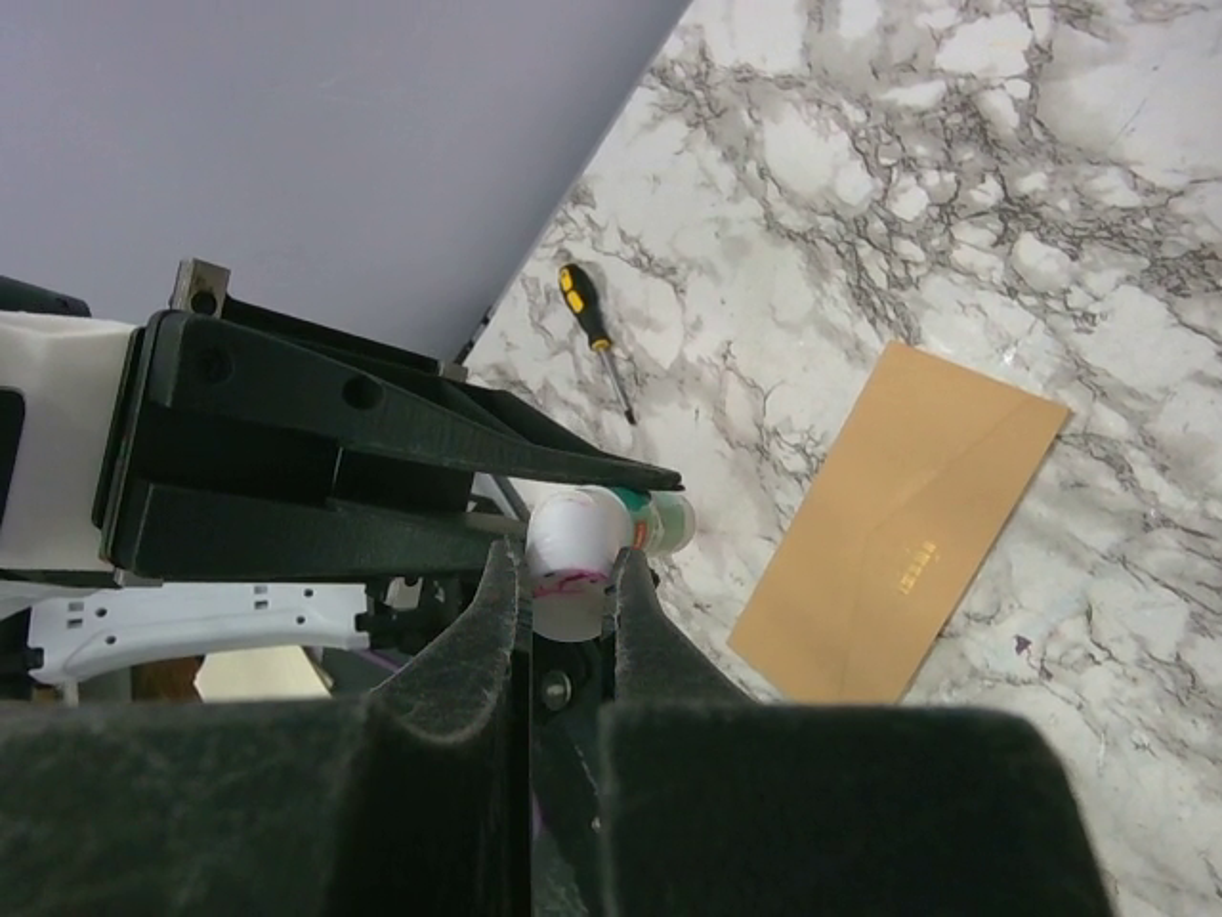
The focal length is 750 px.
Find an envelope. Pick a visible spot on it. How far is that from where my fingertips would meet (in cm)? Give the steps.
Where the fingertips would meet: pixel (587, 562), depth ≈ 14.9 cm
Envelope: pixel (940, 447), depth ≈ 42.3 cm
Ahead = object depth − fingertip depth = 42.3 − 14.9 = 27.4 cm
Right of the fingertips ≈ 18.9 cm
Down from the fingertips ≈ -2.8 cm
Total distance = √(ahead² + right² + down²) = √(27.4² + 18.9² + (-2.8)²) = 33.4 cm
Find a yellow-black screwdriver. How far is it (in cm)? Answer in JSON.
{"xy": [579, 291], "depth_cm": 62.1}
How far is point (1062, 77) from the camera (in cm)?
41.3
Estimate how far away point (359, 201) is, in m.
0.638
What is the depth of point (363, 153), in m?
0.614
